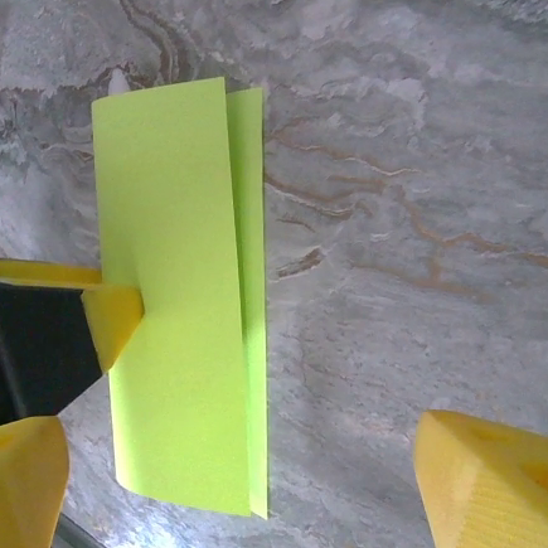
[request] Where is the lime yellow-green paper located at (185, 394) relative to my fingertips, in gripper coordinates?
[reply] 1.0 in to the left / 3.5 in down / 4.4 in forward
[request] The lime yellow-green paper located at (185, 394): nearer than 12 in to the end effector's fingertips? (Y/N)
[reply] Y
